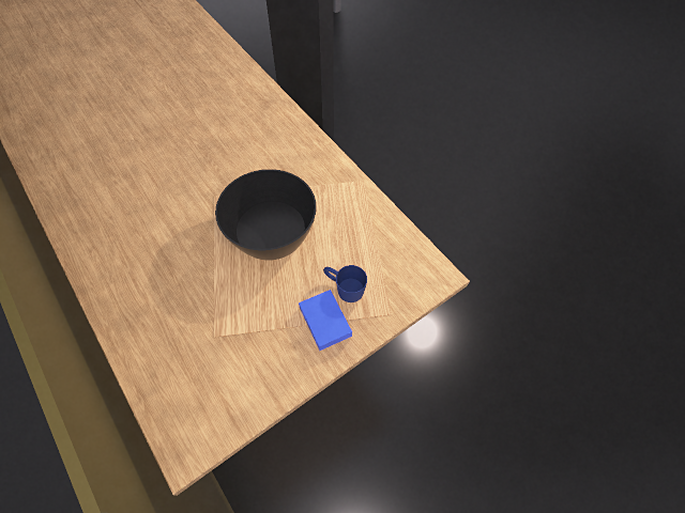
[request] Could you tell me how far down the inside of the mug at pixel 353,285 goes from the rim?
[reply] 56 mm
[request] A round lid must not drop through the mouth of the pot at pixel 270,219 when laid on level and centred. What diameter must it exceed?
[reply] 229 mm
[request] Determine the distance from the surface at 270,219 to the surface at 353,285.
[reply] 284 mm
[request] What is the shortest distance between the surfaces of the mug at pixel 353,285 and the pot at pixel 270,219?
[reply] 82 mm
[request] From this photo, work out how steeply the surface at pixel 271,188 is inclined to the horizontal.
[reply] 71 degrees
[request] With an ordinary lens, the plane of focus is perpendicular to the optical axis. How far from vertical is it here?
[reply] 60 degrees
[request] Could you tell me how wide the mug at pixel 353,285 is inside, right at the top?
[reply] 68 mm
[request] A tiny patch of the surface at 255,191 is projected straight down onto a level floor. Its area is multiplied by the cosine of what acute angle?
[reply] 71 degrees
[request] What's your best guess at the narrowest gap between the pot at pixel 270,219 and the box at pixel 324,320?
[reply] 123 mm
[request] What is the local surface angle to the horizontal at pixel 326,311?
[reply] 0 degrees
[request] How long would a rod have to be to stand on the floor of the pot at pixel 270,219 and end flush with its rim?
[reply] 91 mm
